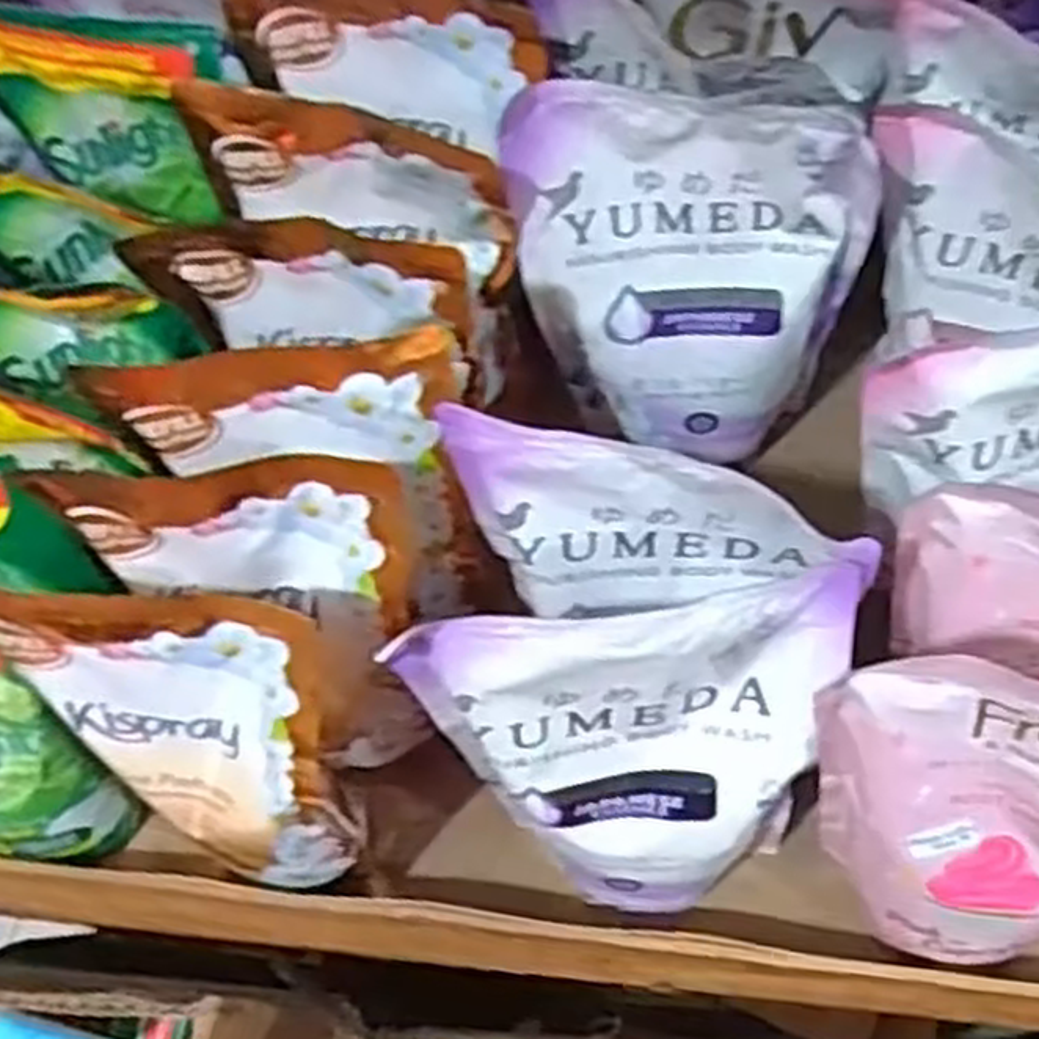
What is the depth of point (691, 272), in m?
0.429
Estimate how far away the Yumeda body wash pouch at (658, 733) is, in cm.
38.2
